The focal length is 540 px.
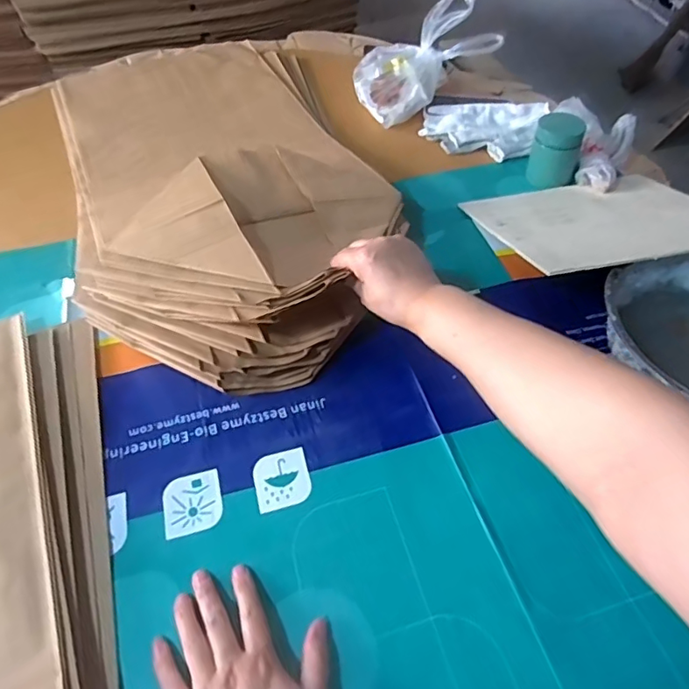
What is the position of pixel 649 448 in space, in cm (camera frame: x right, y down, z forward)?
(16.6, 5.5, 30.9)

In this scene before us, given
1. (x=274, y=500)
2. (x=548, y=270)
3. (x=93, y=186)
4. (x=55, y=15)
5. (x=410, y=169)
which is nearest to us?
(x=274, y=500)

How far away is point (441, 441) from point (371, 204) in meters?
0.291

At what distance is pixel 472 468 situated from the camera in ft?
1.719

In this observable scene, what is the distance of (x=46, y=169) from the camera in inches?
32.77

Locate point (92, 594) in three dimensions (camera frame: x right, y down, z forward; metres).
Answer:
(-0.198, 0.192, 0.451)

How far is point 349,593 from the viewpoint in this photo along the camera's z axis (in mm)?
466

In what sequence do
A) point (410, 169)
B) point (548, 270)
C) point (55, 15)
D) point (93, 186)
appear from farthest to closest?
point (55, 15)
point (410, 169)
point (93, 186)
point (548, 270)

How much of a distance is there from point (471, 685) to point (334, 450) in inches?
8.09

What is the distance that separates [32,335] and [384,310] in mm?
386

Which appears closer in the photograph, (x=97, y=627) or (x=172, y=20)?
(x=97, y=627)

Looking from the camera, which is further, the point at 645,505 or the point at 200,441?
the point at 200,441

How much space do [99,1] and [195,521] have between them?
3.776 ft

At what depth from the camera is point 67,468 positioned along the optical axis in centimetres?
50.5

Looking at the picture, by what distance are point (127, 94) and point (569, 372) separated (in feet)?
2.785

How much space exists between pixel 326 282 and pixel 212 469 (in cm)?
20.2

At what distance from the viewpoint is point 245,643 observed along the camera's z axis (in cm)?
42.5

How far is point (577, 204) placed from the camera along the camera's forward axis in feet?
2.310

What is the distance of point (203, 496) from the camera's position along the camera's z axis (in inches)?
19.86

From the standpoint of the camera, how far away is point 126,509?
0.497m

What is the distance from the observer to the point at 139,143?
0.797 m

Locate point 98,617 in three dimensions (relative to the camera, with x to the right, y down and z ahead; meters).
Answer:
(-0.189, 0.206, 0.444)

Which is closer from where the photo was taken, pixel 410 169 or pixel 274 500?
pixel 274 500
